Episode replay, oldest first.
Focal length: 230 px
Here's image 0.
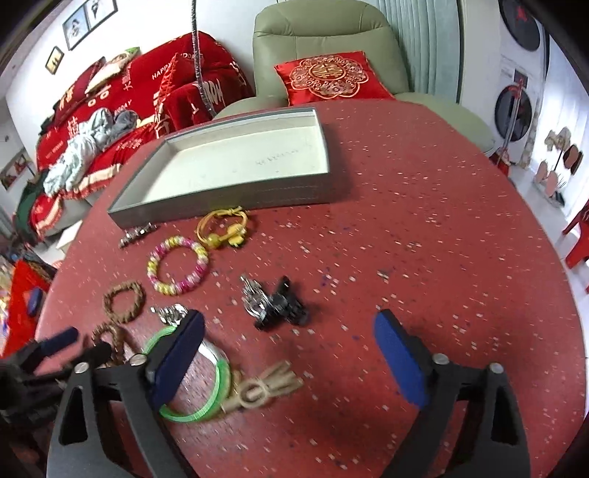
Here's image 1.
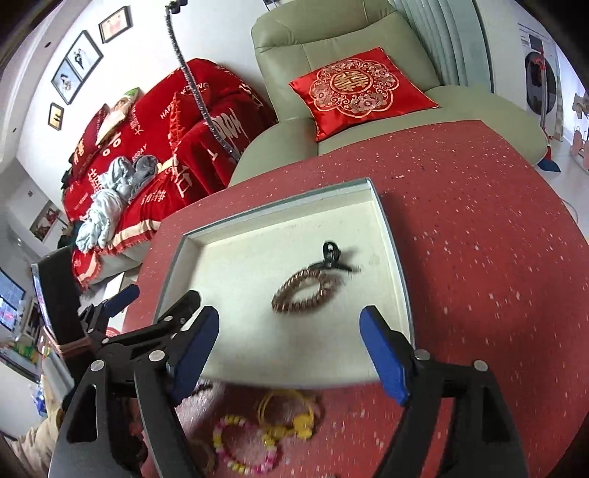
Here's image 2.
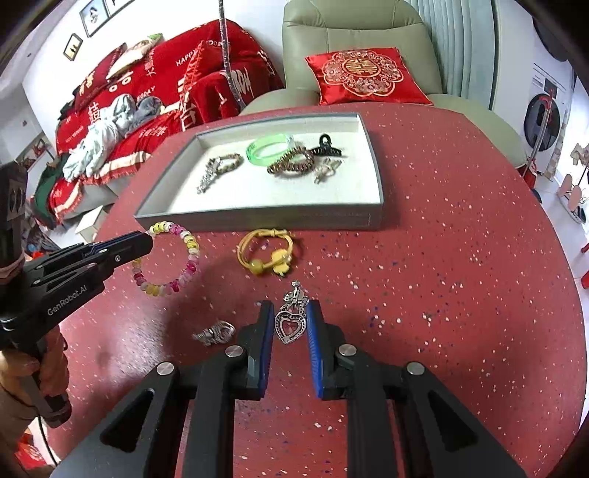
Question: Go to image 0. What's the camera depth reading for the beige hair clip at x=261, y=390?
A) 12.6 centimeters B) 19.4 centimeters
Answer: A) 12.6 centimeters

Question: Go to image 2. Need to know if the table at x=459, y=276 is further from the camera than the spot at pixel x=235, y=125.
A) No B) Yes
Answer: A) No

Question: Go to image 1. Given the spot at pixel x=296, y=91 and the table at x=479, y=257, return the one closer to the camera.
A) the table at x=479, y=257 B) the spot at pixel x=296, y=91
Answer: A) the table at x=479, y=257

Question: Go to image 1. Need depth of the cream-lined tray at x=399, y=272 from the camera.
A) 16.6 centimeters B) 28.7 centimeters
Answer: A) 16.6 centimeters

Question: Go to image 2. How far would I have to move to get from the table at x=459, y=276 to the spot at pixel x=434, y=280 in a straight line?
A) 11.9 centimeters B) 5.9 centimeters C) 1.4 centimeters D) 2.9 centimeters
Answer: D) 2.9 centimeters

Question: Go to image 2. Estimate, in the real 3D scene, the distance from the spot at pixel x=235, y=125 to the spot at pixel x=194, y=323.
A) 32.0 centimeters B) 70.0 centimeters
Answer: A) 32.0 centimeters

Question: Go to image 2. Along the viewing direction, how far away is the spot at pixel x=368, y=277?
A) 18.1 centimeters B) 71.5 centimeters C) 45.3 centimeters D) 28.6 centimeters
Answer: A) 18.1 centimeters

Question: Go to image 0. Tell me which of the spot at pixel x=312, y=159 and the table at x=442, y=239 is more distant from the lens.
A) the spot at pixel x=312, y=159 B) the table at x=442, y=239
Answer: A) the spot at pixel x=312, y=159

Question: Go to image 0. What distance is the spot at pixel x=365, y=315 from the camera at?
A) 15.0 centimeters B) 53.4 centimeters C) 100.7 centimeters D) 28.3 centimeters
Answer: A) 15.0 centimeters

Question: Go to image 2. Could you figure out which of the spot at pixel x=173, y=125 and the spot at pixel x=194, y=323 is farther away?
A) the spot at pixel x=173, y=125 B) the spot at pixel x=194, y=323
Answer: A) the spot at pixel x=173, y=125

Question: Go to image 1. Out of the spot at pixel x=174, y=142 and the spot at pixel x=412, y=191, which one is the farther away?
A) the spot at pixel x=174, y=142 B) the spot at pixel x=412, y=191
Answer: A) the spot at pixel x=174, y=142

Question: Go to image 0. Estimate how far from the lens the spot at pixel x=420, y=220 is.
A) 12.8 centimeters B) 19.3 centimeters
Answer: B) 19.3 centimeters

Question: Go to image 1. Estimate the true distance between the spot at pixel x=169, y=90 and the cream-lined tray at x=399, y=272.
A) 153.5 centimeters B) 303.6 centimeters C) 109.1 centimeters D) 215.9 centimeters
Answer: A) 153.5 centimeters

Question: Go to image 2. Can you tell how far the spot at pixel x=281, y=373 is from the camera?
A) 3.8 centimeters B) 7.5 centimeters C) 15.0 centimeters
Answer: C) 15.0 centimeters

